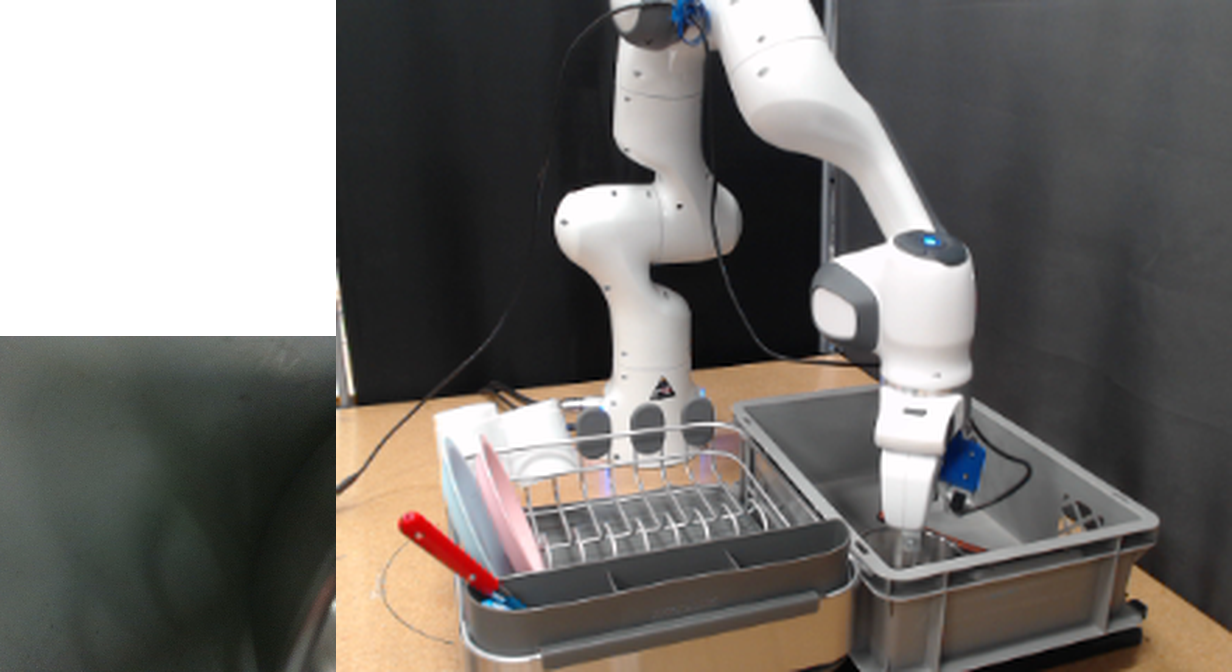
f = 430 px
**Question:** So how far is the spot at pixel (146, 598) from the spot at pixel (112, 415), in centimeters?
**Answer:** Looks like 4.6 centimeters.

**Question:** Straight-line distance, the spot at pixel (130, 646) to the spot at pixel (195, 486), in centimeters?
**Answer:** It's about 4.5 centimeters.

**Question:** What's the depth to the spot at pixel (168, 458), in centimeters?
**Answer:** It's roughly 10.2 centimeters from the lens.

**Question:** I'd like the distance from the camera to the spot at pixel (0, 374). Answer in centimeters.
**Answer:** About 10.2 centimeters from the camera.

